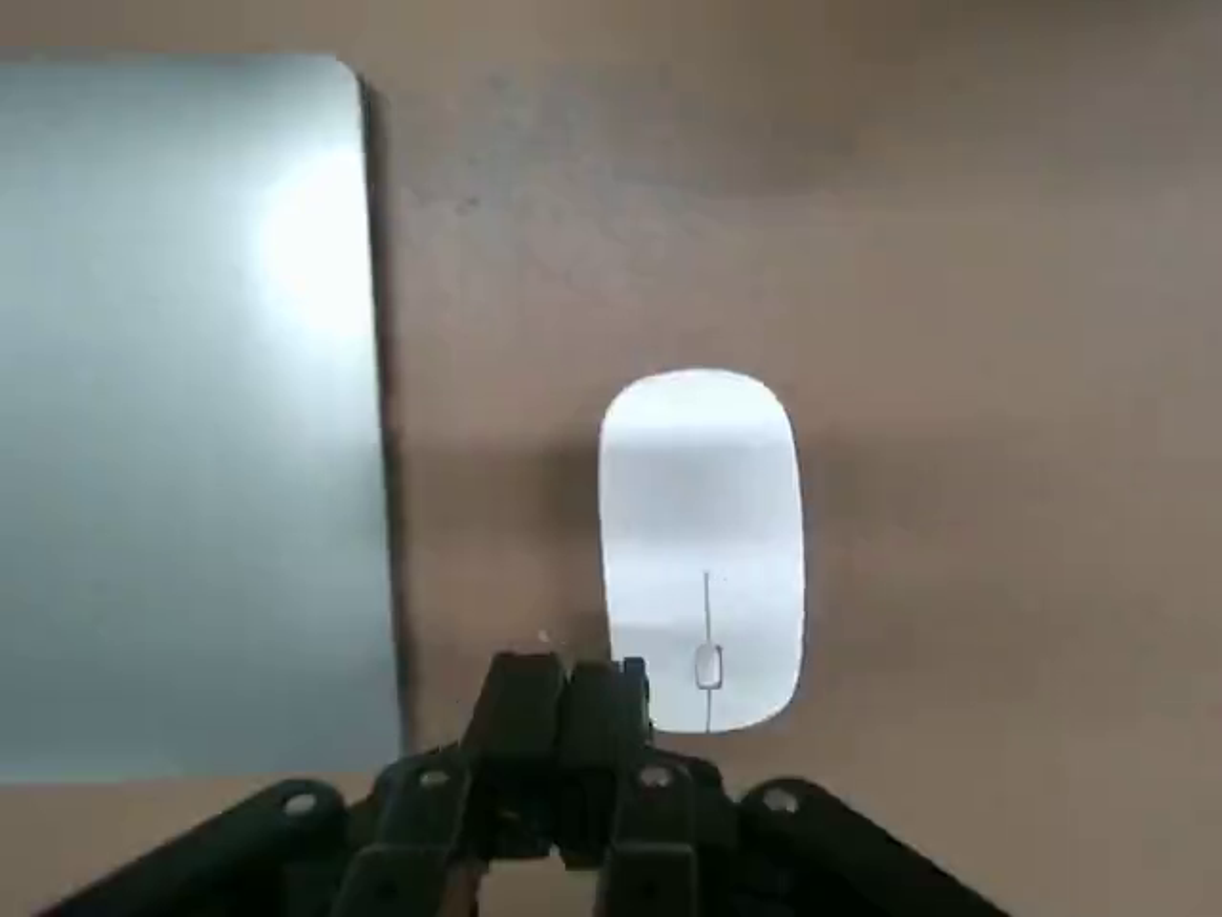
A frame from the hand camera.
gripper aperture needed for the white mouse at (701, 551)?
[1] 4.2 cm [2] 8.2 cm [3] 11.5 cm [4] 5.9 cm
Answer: [4]
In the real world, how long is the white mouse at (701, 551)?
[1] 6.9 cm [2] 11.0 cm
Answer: [2]
